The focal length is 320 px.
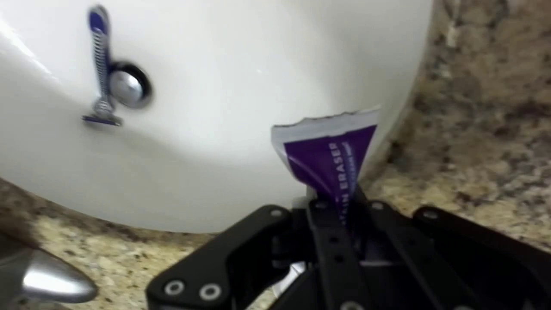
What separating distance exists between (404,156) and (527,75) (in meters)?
0.06

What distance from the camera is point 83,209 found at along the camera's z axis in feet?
0.84

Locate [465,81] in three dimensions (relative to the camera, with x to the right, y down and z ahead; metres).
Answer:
(0.087, -0.034, 0.144)

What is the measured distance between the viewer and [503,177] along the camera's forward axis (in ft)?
0.53

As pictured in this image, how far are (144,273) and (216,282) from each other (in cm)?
20.5

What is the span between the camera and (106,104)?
0.34m

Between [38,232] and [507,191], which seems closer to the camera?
[507,191]

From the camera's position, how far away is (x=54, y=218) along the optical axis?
9.79 inches

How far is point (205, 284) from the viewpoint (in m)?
0.09

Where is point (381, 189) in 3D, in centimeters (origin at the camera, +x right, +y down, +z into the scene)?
(6.0, 1.9, 17.9)

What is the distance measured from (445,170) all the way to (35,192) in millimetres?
292

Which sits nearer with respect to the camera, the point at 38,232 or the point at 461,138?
the point at 461,138

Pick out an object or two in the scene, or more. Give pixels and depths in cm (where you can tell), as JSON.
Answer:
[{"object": "purple tube", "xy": [331, 159], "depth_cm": 12.8}, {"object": "sink", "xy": [215, 121]}]

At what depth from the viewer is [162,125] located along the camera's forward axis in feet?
1.07

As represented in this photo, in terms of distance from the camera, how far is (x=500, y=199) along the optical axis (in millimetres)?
169

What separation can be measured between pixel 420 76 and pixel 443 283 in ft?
0.33

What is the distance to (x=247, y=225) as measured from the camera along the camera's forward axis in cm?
11.3

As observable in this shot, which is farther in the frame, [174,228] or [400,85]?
[174,228]
